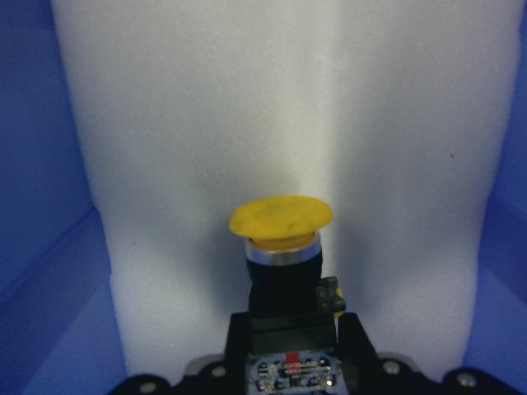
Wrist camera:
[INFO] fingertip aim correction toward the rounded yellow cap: 0.6 centimetres to the left, 5.1 centimetres up
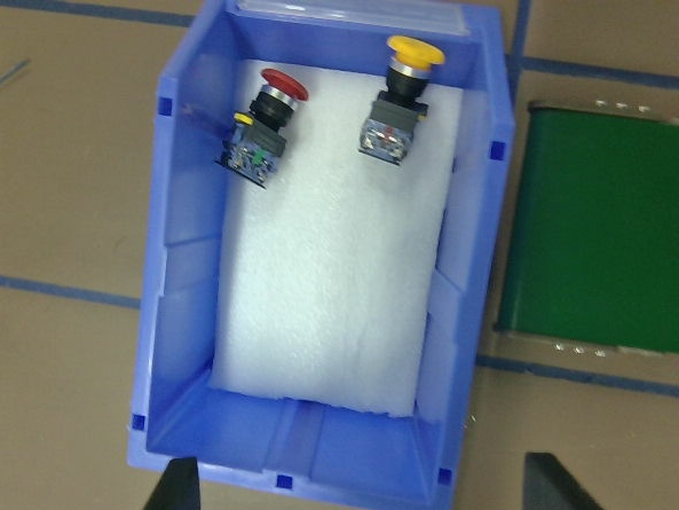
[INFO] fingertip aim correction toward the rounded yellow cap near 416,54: 5.4 centimetres to the right, 18.4 centimetres up
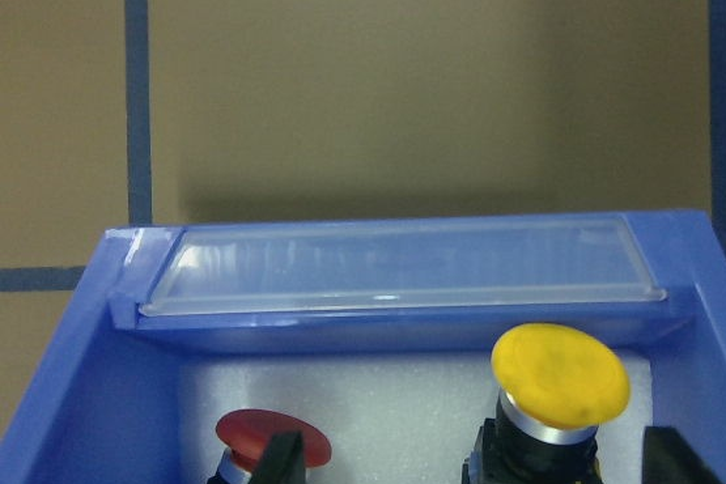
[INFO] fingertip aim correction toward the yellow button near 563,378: 2.5 centimetres to the right, 1.8 centimetres up
